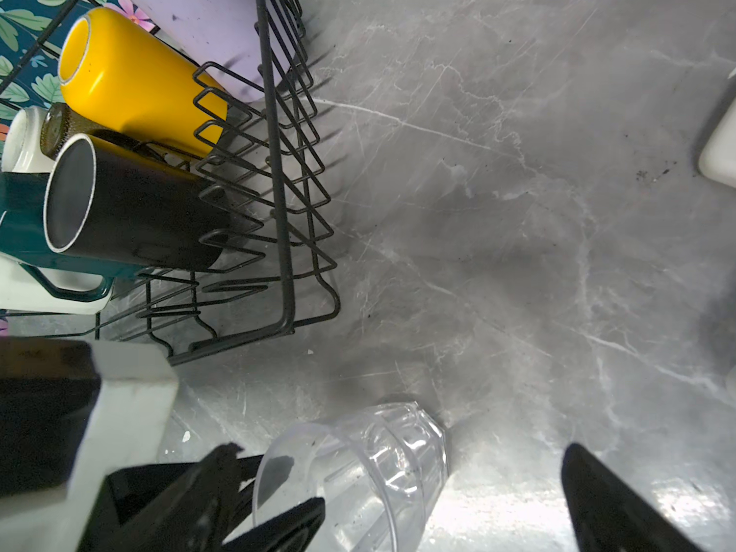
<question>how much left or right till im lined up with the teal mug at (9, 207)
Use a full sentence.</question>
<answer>The lateral shift required before the jaws line up with the teal mug at (9, 207) is 29.1 centimetres to the left.</answer>
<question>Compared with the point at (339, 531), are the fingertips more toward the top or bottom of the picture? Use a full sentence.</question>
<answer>The fingertips are nearer the top of the picture than the point at (339, 531).</answer>
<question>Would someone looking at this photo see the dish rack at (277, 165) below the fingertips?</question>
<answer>No.</answer>
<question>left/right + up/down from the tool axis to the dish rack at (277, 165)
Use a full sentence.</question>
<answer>Centering the claw on the dish rack at (277, 165) means moving it 5.3 centimetres to the left and 6.0 centimetres up.</answer>
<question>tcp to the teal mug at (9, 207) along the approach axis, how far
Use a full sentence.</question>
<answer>In the gripper's forward direction, the gap from the tips to the teal mug at (9, 207) measures 18.6 centimetres.</answer>
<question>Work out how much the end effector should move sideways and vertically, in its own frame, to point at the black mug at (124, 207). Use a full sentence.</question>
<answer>To center the black mug at (124, 207) on the tool axis, the gripper moves 18.2 centimetres to the left and 2.4 centimetres up.</answer>
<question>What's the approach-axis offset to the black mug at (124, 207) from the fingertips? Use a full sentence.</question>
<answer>In the gripper's forward direction, the gap from the tips to the black mug at (124, 207) measures 15.8 centimetres.</answer>
